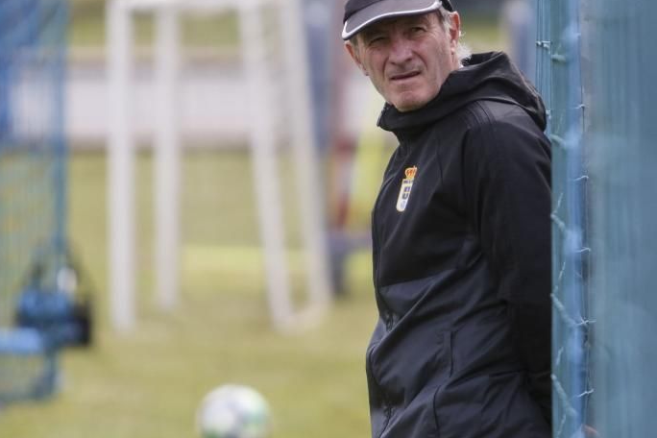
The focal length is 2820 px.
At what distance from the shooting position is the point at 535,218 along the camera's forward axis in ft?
18.2

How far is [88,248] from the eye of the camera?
83.4 feet

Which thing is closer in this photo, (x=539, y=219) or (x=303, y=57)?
(x=539, y=219)

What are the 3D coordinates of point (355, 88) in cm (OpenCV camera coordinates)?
(43, -204, 4419)

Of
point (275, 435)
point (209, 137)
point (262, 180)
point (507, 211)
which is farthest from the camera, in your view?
point (209, 137)

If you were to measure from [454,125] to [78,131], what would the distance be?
3741 centimetres

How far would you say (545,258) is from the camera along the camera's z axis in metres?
5.58

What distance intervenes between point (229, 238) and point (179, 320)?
6.71 meters

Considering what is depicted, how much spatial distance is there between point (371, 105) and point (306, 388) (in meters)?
7.37

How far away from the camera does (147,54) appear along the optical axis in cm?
5266

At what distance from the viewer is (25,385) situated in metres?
16.0

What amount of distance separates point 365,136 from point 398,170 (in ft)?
59.9

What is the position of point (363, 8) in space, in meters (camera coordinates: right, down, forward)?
(0.07, -0.43, 5.79)

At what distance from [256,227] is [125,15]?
28.6 ft

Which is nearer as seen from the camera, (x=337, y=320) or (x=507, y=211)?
(x=507, y=211)

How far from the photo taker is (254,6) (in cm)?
1991

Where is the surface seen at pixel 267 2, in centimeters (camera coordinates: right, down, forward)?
(-44, -157, 2048)

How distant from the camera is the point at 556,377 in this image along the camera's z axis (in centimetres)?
541

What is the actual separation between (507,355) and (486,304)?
113 mm

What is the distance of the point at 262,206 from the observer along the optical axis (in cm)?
2018

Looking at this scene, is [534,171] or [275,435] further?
[275,435]

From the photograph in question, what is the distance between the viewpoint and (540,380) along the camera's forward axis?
5.73m

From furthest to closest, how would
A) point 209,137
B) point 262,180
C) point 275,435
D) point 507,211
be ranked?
point 209,137 → point 262,180 → point 275,435 → point 507,211
